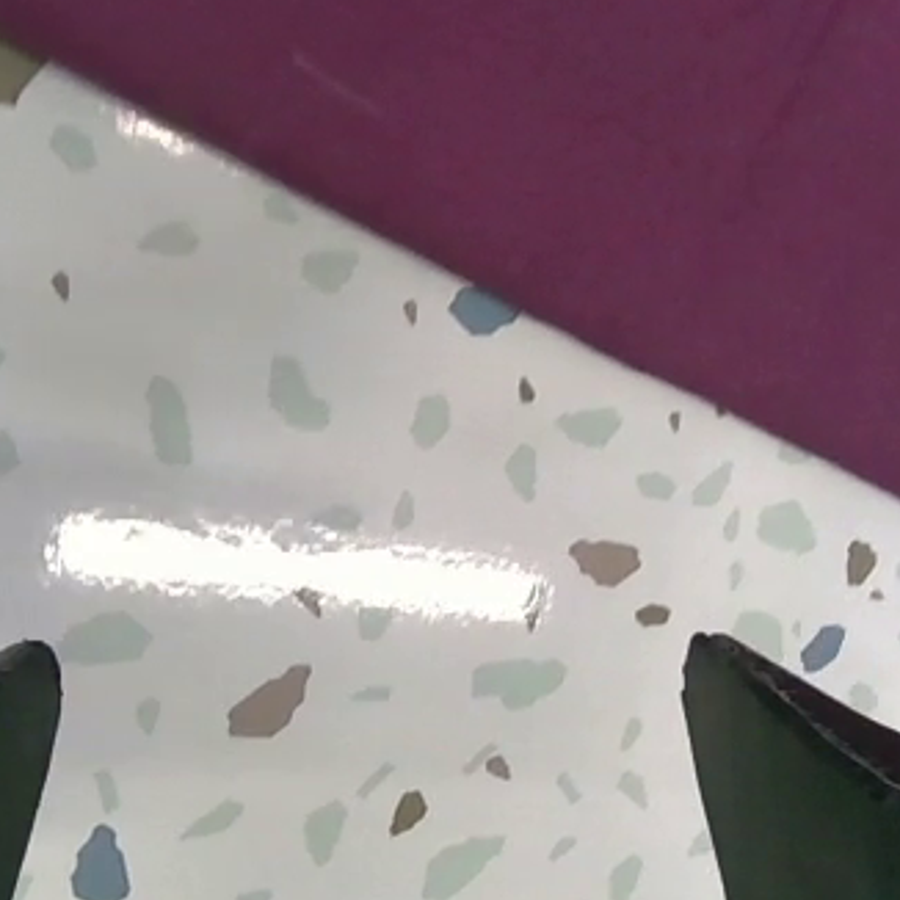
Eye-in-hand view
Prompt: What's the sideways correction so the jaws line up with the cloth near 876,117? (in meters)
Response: Right 0.115 m

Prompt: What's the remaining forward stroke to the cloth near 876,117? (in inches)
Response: About 6.0 in

